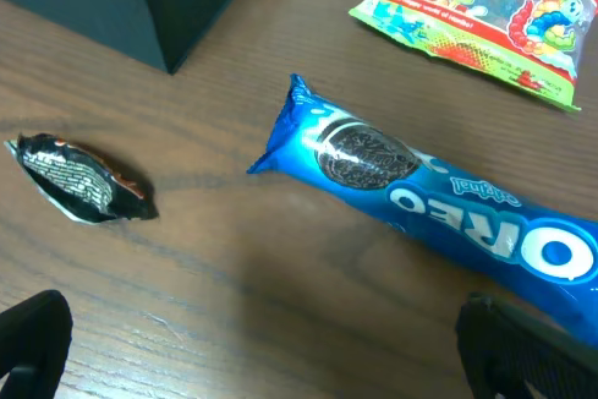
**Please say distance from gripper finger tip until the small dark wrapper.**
0.14m

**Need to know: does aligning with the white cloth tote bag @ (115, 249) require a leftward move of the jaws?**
I can't see the white cloth tote bag here.

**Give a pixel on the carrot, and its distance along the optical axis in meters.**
I don't see a carrot.

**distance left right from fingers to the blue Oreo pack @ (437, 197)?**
right 0.08m

